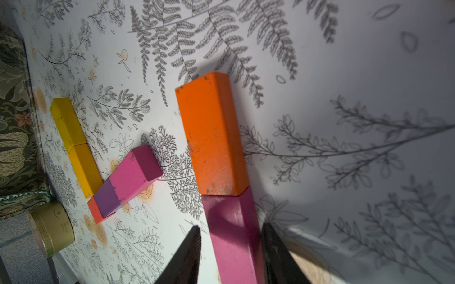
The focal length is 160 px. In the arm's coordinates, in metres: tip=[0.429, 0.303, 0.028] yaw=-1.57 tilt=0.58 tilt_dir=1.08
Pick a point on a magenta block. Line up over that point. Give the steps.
Magenta block: pixel (233, 241)
Where the gripper would land: (230, 233)
Gap right in the image ~ 0.005 m
Gap up in the image ~ 0.001 m
Image right, in the arm's axes = (cos(yaw), sin(yaw)) = (cos(-1.57), sin(-1.57)) = (0.001, -1.000)
Image up, in the arm's axes = (-sin(yaw), cos(yaw)) = (1.000, 0.001)
Move = gap right * image right + gap up * image up = 0.005 * (0.001, -1.000) + 0.001 * (1.000, 0.001) = (0.001, -0.005) m
New position = tip + move = (0.429, 0.303) + (0.001, -0.005) = (0.430, 0.298) m
Distance to move = sqrt(0.001**2 + (-0.005)**2) = 0.005 m
Already lined up (within 0.02 m)? 0.005 < 0.02, so yes
